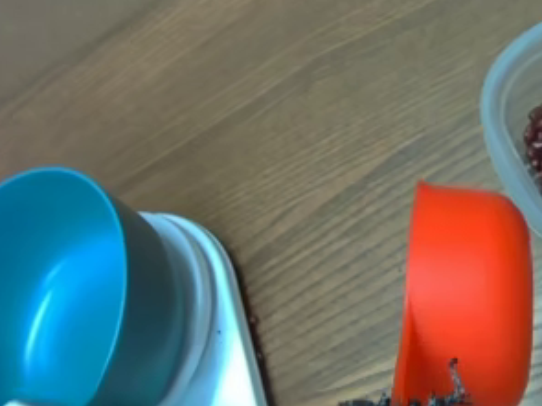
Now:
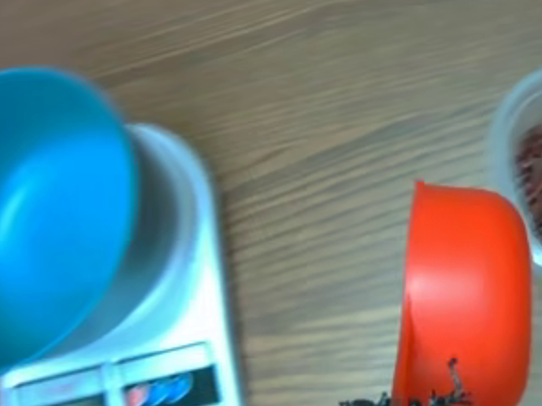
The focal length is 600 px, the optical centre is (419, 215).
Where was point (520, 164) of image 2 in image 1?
[532, 145]
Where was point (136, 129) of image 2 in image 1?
[152, 217]
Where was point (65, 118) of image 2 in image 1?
[75, 217]
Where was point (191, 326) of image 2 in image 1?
[225, 405]
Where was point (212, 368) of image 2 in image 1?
out of view
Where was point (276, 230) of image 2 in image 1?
[299, 288]
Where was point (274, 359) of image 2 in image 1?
out of view
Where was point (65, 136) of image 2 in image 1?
[80, 236]
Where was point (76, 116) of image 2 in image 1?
[84, 212]
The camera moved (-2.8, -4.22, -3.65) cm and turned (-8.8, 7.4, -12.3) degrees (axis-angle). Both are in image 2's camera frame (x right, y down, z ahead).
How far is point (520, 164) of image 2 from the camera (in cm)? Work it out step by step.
Same point in image 1: (532, 145)
Lens distortion: small
Corrected for the turn = (532, 145) rotated by (8.8, -7.4, 12.3) degrees = (478, 70)
Parallax in y = 70 - 164 = -94 px
Pixels from centre = 70 - 215 = -145 px
Depth = (focal length × move down - pixels from centre × move ahead) / parallax = (600 × (-4.22) - (-145) × (-3.65)) / (-94) = (-2532 - 529.25) / (-94) = -3061.25 / (-94) = 32.6 cm
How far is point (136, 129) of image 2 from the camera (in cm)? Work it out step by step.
Same point in image 1: (152, 217)
Lens distortion: small
Corrected for the turn = (152, 217) rotated by (8.8, -7.4, 12.3) degrees = (64, 50)
Parallax in y = 50 - 129 = -79 px
Pixels from centre = 50 - 215 = -165 px
Depth = (focal length × move down - pixels from centre × move ahead) / parallax = (600 × (-4.22) - (-165) × (-3.65)) / (-79) = (-2532 - 602.25) / (-79) = -3134.25 / (-79) = 39.7 cm
